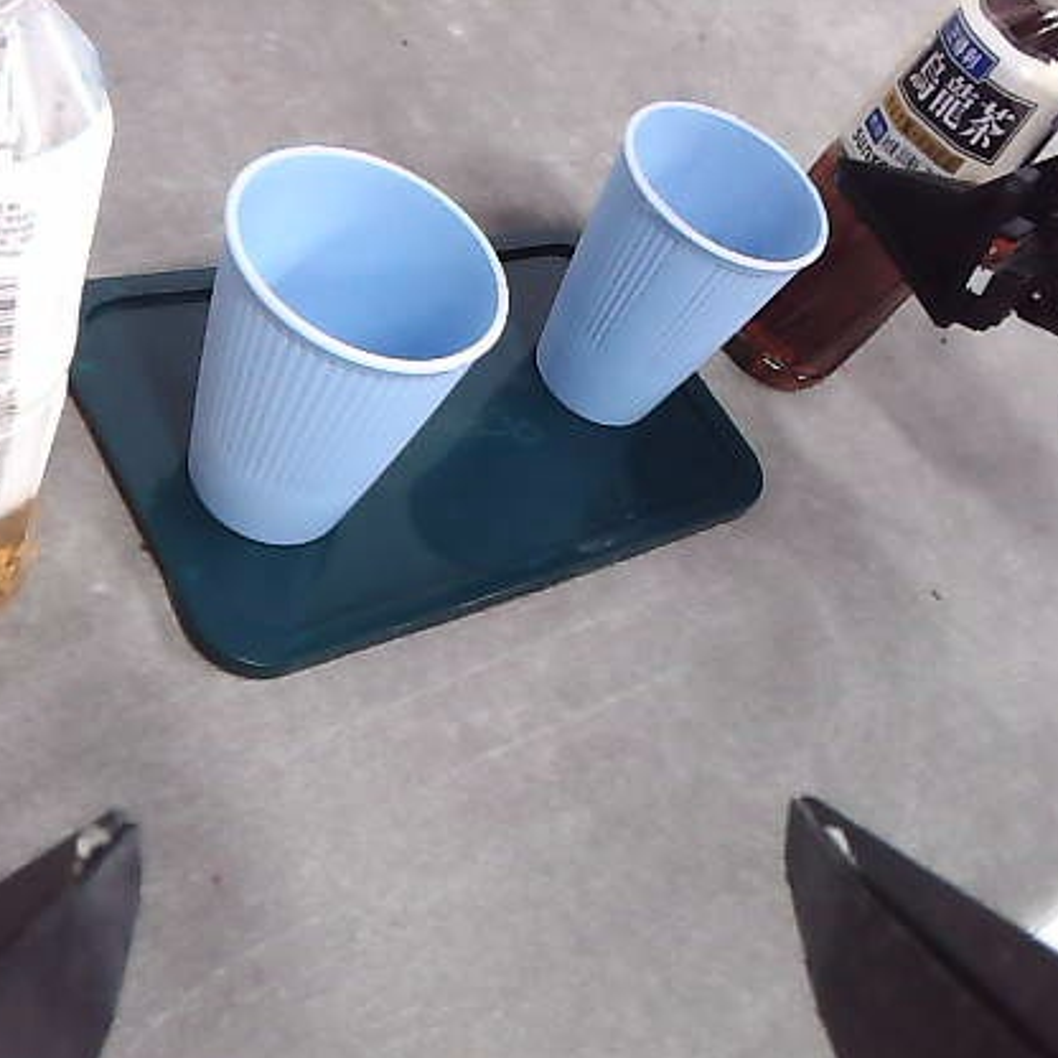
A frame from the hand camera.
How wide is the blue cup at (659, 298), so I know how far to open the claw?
roughly 7.0 centimetres
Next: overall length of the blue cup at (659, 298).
roughly 12.3 centimetres
